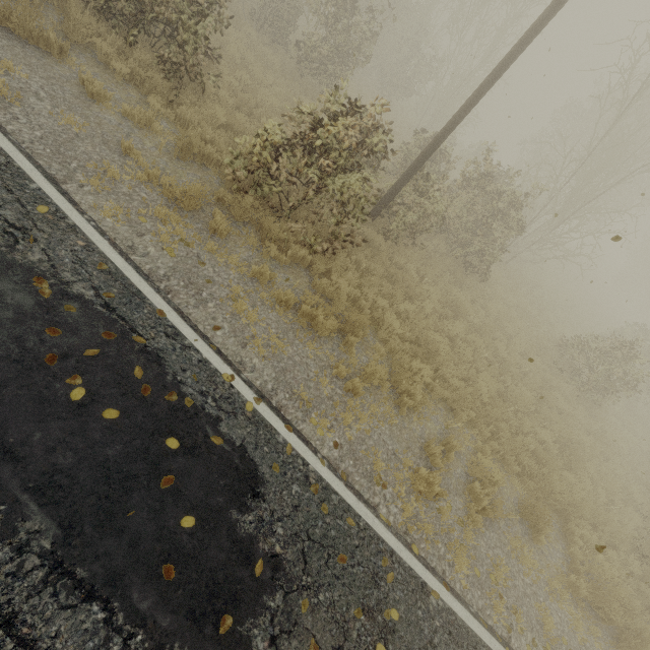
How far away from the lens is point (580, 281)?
2911 cm

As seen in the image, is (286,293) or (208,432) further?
(286,293)

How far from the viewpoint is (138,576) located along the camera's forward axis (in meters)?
2.96

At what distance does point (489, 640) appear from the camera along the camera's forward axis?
4758mm

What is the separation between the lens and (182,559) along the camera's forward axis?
126 inches

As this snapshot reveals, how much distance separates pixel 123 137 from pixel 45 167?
1912 millimetres

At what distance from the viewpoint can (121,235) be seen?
5.09m

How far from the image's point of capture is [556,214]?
5168mm

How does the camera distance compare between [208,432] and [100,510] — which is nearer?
[100,510]

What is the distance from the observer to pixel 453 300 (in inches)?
430

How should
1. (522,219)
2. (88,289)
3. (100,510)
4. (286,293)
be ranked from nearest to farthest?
1. (100,510)
2. (88,289)
3. (286,293)
4. (522,219)

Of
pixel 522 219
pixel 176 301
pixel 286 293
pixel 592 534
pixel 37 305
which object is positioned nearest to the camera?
pixel 37 305

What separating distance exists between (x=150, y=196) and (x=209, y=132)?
312cm

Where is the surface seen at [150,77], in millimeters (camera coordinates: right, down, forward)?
(-4005, -5686, 7473)

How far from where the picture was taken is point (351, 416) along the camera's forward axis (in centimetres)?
555

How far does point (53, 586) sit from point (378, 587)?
3.54 m

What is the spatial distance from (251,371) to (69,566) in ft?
9.39

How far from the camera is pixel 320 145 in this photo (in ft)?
21.2

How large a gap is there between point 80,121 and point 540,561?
1229 centimetres

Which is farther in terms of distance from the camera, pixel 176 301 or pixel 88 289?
pixel 176 301

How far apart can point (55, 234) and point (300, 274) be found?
4191 millimetres

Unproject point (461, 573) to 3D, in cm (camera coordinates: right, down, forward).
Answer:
(223, 405, 530)

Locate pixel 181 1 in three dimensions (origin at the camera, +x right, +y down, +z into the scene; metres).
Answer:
(-3.07, -6.91, 6.95)
